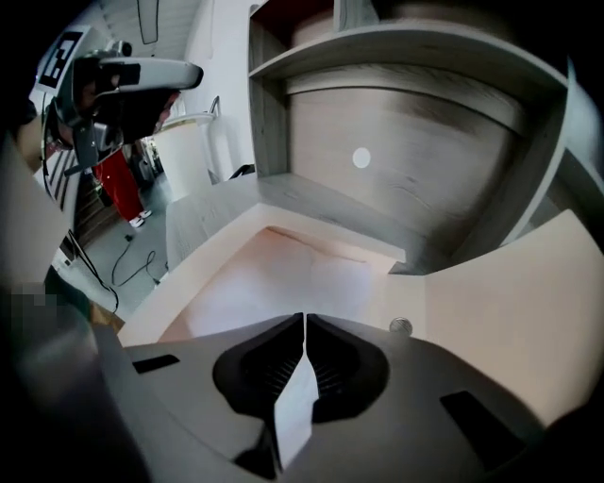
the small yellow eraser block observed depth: not in this picture
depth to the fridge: not in this picture
